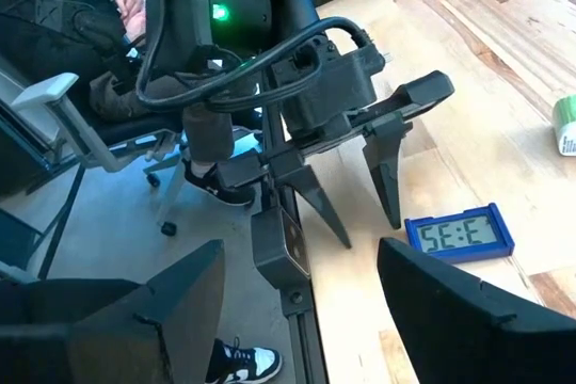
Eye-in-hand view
1. How far forward of the tool tip is the small blue digital clock, along the tool axis?
[a] 0.113m [b] 0.060m [c] 0.214m [d] 0.032m
[a]
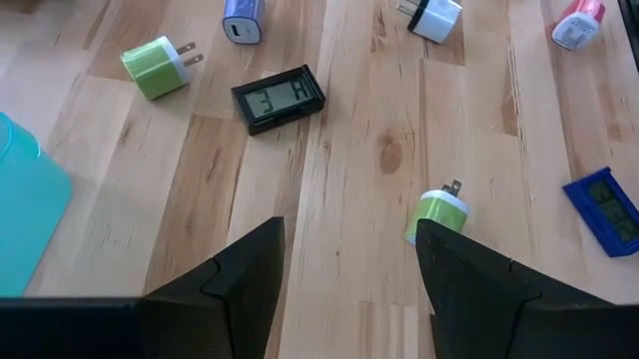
2. How far forward of the tool tip is the blue clock, along the tool axis?
[a] 0.018m [b] 0.134m [c] 0.068m [d] 0.035m
[b]
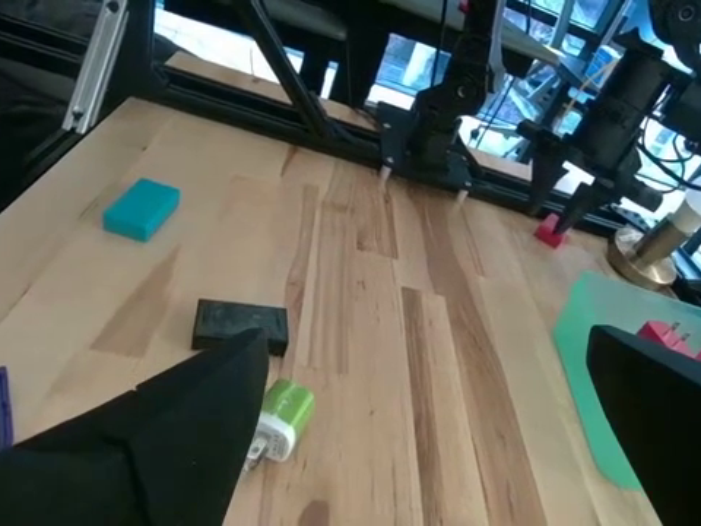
3. How far forward of the tool tip is the teal block at pixel (x=136, y=216), along the tool axis?
[a] 0.179m [b] 0.085m [c] 0.123m [d] 0.261m
[d]
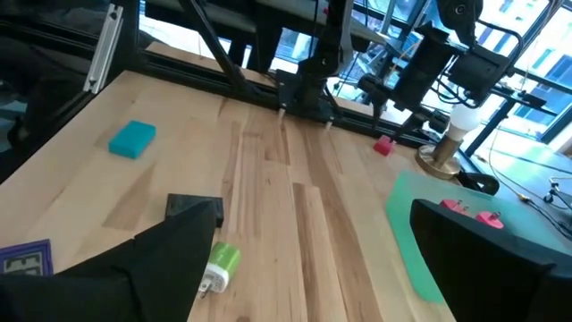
4. How far forward of the tool tip is the blue block, along the tool axis?
[a] 0.255m [b] 0.488m
[a]
